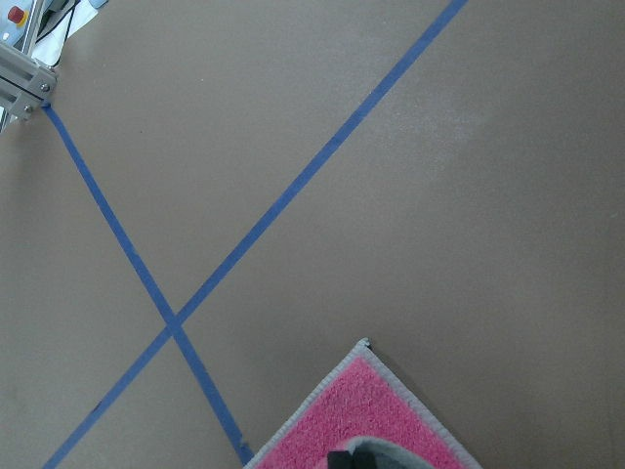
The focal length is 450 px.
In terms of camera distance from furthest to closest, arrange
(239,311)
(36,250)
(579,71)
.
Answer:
(36,250) > (239,311) > (579,71)

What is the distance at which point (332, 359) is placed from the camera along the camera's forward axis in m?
0.276

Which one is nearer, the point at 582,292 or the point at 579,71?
the point at 582,292

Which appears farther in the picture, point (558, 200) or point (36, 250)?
point (36, 250)

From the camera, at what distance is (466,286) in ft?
0.825

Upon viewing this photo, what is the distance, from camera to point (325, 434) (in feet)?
0.856

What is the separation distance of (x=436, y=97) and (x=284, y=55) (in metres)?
0.143

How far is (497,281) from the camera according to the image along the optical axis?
0.802 ft

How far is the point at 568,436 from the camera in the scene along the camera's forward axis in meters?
0.210

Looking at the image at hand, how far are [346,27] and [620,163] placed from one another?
216mm

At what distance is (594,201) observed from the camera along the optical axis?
233 millimetres

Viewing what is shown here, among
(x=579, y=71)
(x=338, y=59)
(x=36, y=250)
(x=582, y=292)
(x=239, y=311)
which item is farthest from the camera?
(x=36, y=250)

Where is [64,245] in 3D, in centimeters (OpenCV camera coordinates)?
(-24.4, 1.3, 44.3)

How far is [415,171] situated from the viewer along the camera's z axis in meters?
0.286

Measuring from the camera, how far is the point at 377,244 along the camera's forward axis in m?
0.285

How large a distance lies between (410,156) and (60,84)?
0.460 meters

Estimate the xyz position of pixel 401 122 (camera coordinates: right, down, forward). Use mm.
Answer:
(60, -74, 301)

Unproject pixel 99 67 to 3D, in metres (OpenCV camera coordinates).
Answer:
(-0.242, -0.187, 0.508)

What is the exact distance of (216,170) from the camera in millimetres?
373

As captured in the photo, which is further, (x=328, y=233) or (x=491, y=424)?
(x=328, y=233)

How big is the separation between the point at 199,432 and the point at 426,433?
156 mm

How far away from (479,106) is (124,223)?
0.312m

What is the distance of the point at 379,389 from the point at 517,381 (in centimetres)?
7.2
